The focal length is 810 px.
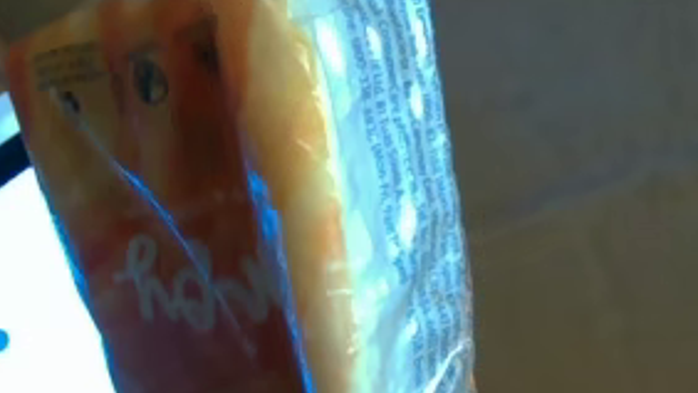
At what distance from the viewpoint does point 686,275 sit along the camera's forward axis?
0.683ft

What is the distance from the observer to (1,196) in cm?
14.9

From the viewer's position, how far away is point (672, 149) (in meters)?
0.196

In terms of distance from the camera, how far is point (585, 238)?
217 millimetres

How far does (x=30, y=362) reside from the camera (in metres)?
0.148

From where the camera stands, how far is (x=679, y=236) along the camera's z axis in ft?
0.671

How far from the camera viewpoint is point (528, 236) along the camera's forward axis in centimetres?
22.4

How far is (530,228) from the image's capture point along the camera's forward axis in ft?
0.731

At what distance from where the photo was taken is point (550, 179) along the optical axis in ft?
0.702
